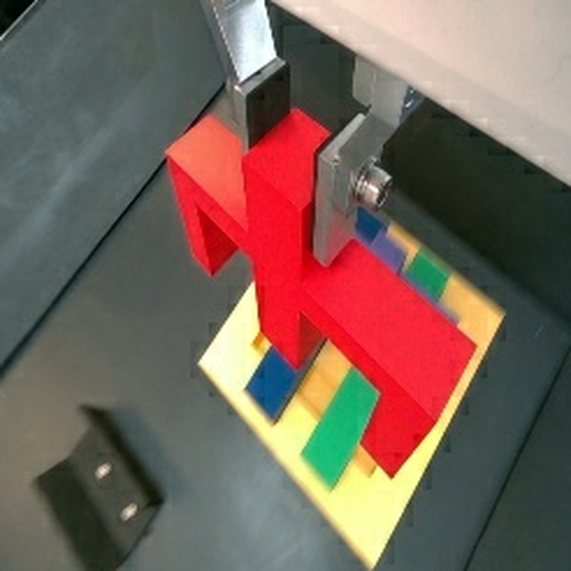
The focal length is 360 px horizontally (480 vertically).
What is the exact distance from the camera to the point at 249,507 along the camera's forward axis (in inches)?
15.90

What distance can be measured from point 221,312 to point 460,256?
306 mm

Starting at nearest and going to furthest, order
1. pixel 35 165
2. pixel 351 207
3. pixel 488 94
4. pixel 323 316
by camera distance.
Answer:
pixel 488 94 → pixel 351 207 → pixel 323 316 → pixel 35 165

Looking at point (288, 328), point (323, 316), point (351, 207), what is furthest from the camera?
point (288, 328)

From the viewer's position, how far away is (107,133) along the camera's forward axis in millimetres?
501

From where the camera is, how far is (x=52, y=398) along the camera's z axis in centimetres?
46.3

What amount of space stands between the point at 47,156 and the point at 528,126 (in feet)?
1.83

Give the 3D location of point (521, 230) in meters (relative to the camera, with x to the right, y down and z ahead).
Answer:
(0.246, -0.043, 0.380)

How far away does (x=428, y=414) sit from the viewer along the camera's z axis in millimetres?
128

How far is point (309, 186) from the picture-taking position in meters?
0.13

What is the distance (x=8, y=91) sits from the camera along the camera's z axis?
0.45 m

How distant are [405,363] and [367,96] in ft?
0.24

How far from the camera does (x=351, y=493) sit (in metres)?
0.35

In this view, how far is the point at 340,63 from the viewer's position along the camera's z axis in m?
0.42

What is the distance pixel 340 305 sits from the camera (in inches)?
5.79

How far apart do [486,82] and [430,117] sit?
0.35 meters

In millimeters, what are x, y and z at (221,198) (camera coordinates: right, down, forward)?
(-31, -31, 174)

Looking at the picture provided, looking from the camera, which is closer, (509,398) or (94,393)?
(509,398)

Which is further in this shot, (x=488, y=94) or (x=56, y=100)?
(x=56, y=100)

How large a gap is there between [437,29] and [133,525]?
1.514 ft

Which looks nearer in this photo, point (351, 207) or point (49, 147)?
point (351, 207)

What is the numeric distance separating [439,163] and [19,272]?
54.0cm

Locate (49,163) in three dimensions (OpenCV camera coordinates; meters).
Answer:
(-0.317, -0.123, 0.475)
